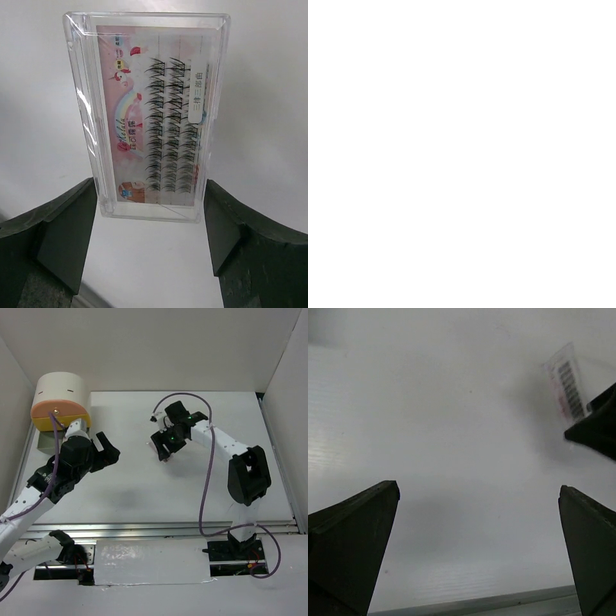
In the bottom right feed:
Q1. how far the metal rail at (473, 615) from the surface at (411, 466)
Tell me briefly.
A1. Looks like 21.7 cm.

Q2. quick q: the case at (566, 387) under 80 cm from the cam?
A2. yep

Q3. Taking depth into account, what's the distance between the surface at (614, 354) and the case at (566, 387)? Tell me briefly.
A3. ~27.8 cm

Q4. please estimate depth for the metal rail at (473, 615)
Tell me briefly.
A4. Depth: 40.5 cm.

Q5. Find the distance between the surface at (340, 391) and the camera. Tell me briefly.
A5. Estimated at 34.8 cm.

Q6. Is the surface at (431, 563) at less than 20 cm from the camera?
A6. nope

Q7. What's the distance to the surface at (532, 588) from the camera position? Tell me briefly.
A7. Close to 44.1 cm.

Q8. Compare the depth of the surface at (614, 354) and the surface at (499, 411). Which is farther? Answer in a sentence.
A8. The surface at (614, 354) is farther.

